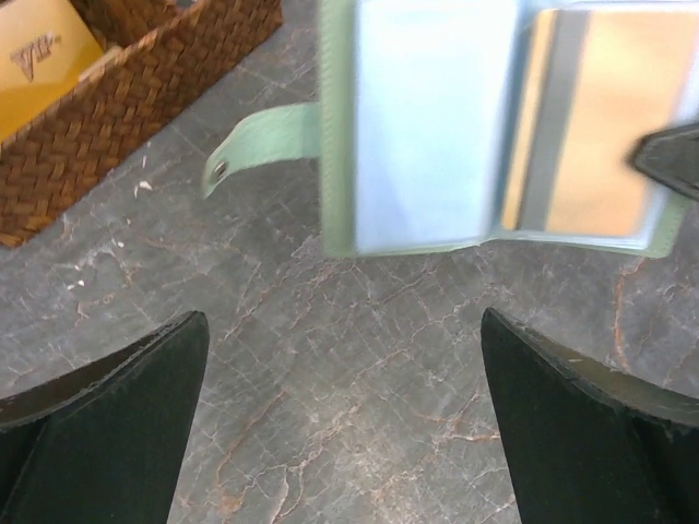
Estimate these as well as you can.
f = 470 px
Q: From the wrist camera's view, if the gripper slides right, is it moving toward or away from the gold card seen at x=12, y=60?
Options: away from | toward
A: away from
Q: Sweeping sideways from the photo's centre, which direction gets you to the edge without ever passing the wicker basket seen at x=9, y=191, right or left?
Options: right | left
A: right
